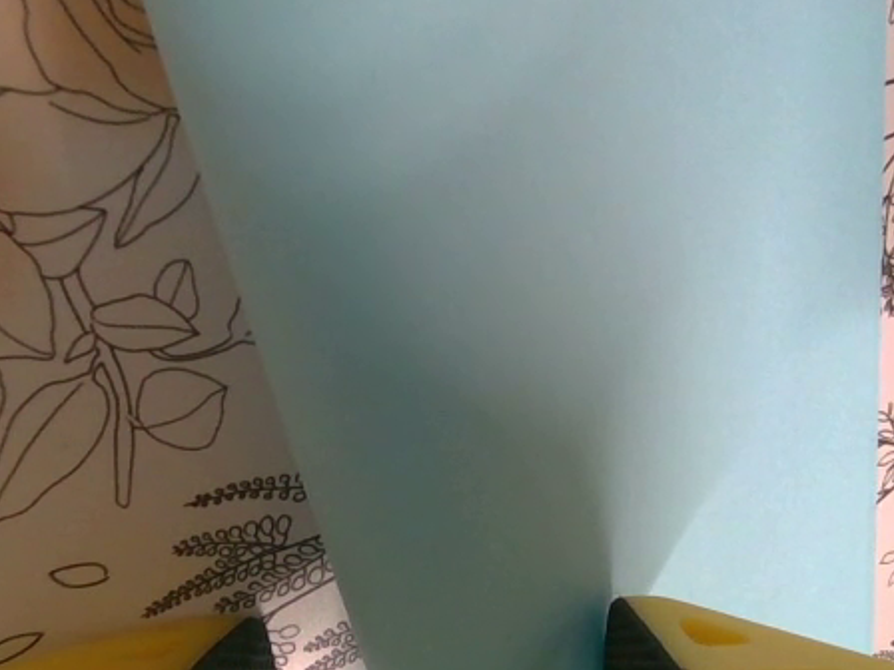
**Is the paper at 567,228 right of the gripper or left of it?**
right

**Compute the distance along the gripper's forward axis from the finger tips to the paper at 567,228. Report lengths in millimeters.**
17

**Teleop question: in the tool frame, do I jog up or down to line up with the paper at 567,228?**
up

